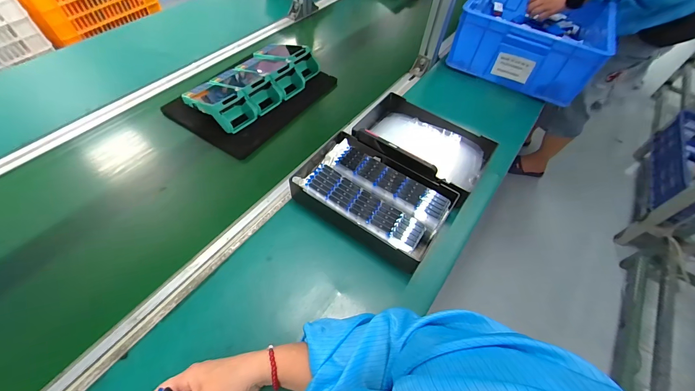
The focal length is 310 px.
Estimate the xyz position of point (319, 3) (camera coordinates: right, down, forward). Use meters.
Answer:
(-0.090, -0.627, 1.023)

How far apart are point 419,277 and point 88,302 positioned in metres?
0.59

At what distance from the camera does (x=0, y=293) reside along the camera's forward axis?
1.592 feet

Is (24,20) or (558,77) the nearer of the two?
(558,77)

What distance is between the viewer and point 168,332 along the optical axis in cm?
43.4

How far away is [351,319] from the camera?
0.42 meters

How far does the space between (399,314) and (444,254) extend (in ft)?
0.55

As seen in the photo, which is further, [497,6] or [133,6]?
[133,6]

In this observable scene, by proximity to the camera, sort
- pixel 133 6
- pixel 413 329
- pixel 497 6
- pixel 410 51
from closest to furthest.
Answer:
pixel 413 329 → pixel 497 6 → pixel 410 51 → pixel 133 6

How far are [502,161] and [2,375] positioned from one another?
967 mm

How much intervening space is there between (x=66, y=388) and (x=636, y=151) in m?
2.19

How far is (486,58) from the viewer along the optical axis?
0.81 metres

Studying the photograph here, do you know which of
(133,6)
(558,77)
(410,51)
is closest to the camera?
(558,77)

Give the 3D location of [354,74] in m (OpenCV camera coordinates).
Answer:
(0.030, -0.543, 1.409)

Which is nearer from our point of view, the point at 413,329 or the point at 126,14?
the point at 413,329

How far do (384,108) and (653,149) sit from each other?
5.259 feet

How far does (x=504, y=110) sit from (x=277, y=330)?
0.74m

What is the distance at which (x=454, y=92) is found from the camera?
910 mm

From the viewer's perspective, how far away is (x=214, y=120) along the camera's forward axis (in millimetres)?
654

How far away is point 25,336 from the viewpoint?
1.647 feet

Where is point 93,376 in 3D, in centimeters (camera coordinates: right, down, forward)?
(-32.3, 23.0, 39.6)

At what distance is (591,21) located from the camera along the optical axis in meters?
0.89

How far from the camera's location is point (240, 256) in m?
0.50
